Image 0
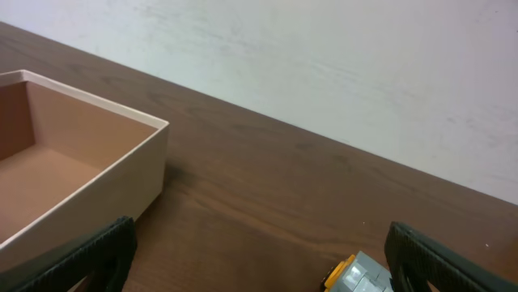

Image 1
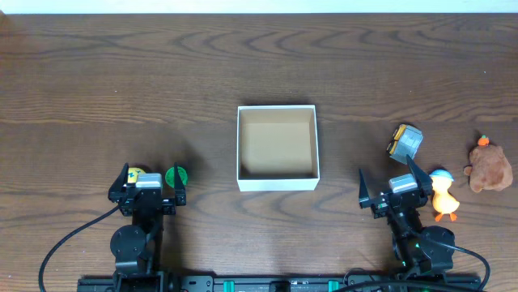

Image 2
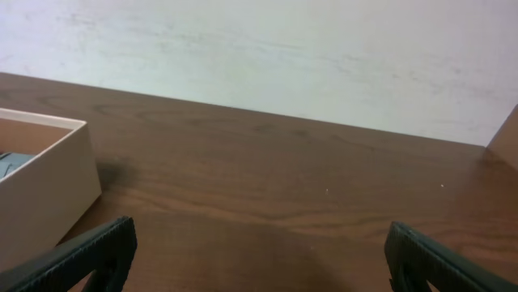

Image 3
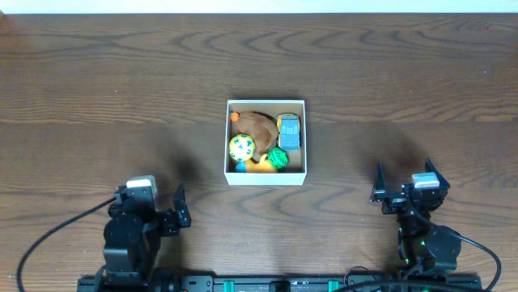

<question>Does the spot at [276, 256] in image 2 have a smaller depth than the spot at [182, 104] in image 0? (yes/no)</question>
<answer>yes</answer>
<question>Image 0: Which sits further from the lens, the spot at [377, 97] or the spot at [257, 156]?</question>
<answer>spot at [377, 97]</answer>
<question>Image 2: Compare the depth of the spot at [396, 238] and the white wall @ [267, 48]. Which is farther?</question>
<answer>white wall @ [267, 48]</answer>
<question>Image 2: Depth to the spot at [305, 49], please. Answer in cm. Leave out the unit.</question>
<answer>54.4</answer>
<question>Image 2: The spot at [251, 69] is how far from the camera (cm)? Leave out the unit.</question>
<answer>57.0</answer>
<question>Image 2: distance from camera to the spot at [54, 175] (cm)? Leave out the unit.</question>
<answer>24.0</answer>
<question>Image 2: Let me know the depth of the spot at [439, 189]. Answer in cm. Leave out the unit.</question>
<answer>44.7</answer>
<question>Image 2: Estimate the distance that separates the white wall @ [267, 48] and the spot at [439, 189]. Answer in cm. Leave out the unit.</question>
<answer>41.4</answer>
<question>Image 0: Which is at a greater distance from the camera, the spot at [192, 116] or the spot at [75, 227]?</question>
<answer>spot at [192, 116]</answer>
